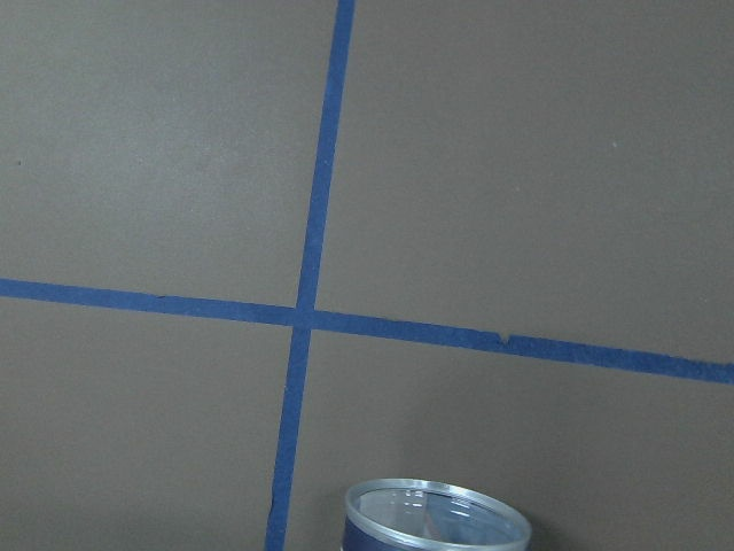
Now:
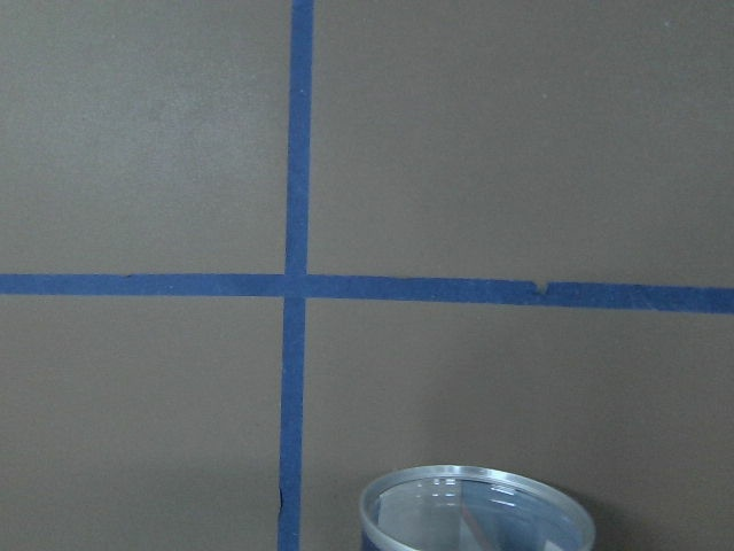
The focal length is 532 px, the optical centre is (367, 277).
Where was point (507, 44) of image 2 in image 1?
[492, 145]
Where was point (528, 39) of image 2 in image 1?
[508, 143]
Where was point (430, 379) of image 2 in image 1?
[409, 406]
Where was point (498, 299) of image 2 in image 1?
[469, 344]
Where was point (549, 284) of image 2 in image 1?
[511, 336]
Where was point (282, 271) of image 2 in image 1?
[294, 305]
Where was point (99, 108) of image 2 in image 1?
[153, 155]
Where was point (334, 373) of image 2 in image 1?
[329, 395]
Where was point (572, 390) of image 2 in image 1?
[523, 425]
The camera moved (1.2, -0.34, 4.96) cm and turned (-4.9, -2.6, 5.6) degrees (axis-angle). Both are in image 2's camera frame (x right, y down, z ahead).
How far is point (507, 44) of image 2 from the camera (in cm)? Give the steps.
In image 1: (492, 145)
Lens distortion: small
Without the rotation = (492, 145) rotated by (4.9, 2.6, -5.6) degrees = (505, 80)
Shift in y = 80 - 44 = 36 px
Pixels from centre = 80 - 277 = -197 px
Depth = (focal length * move down - pixels from centre * move ahead) / shift = (532 * (-0.34) - (-197) * 4.96) / 36 = (-180.88 - (-977.12)) / 36 = 796.24 / 36 = 22.1 cm
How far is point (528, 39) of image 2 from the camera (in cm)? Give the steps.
In image 1: (508, 143)
Lens distortion: small
Without the rotation = (508, 143) rotated by (4.9, 2.6, -5.6) degrees = (522, 76)
Shift in y = 76 - 39 = 37 px
Pixels from centre = 76 - 277 = -201 px
Depth = (focal length * move down - pixels from centre * move ahead) / shift = (532 * (-0.34) - (-201) * 4.96) / 37 = (-180.88 - (-996.96)) / 37 = 816.08 / 37 = 22.1 cm
